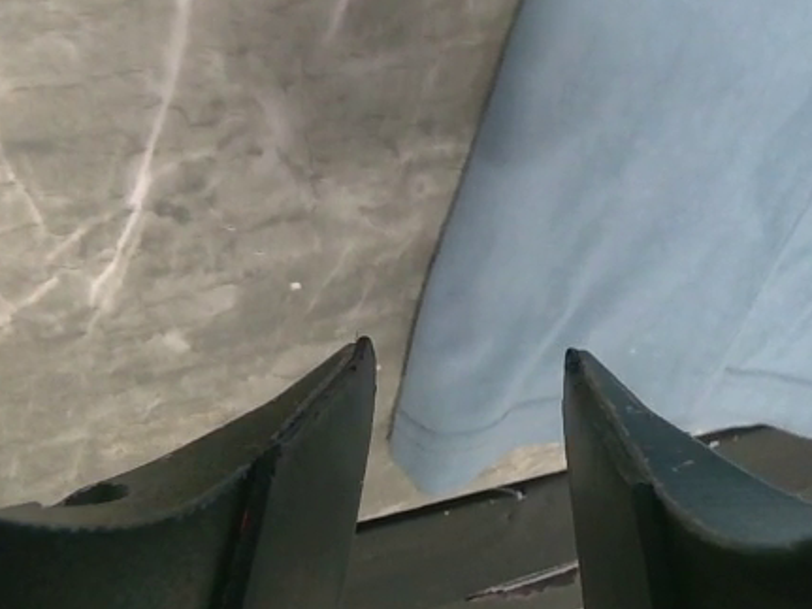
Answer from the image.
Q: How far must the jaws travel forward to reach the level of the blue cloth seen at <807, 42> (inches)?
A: 4.5 in.
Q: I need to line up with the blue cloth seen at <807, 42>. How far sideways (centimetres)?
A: 9.8 cm right.
